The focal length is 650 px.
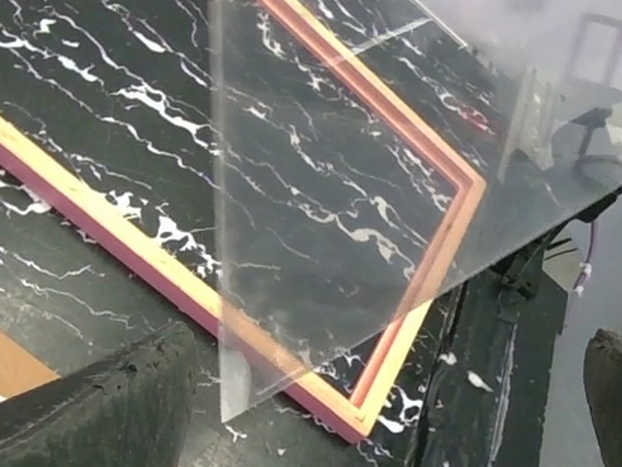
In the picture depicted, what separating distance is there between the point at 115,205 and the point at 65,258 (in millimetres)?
54

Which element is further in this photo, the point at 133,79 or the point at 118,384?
the point at 133,79

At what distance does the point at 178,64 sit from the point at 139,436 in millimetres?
482

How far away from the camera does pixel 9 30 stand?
497mm

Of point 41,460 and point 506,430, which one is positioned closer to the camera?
point 41,460

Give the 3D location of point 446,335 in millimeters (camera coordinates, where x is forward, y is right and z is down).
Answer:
(576, 123, 92)

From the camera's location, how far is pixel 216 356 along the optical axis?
45.2 cm

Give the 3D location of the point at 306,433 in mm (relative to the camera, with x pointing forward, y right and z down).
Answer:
(456, -2, 140)

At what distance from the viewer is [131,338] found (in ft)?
1.410

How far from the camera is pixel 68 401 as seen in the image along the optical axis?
0.337 feet

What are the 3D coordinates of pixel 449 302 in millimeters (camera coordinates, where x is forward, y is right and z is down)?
(593, 130, 64)

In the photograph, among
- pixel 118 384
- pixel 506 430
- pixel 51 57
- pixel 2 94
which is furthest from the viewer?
pixel 506 430

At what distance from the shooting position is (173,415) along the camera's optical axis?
0.461ft

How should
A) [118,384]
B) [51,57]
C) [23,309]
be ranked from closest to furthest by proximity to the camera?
[118,384], [23,309], [51,57]

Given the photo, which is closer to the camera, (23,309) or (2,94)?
(23,309)

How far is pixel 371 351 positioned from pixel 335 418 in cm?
7.4

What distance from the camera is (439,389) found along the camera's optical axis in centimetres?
53.8

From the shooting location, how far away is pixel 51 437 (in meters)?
0.093

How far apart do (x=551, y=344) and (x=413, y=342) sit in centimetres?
18.5

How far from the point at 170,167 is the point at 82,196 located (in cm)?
8.5

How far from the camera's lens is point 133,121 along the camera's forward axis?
0.512 meters

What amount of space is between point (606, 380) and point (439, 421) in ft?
1.367

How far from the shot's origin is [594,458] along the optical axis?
0.590m
